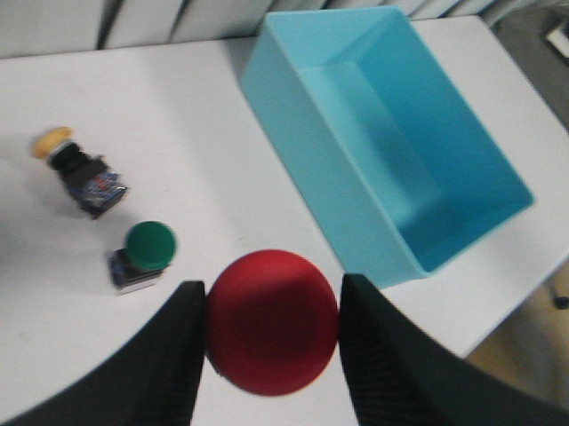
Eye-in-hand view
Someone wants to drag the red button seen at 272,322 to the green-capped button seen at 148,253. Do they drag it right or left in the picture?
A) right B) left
B

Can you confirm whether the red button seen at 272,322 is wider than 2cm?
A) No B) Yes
B

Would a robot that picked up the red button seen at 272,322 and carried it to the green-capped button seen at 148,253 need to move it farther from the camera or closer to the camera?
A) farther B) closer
A

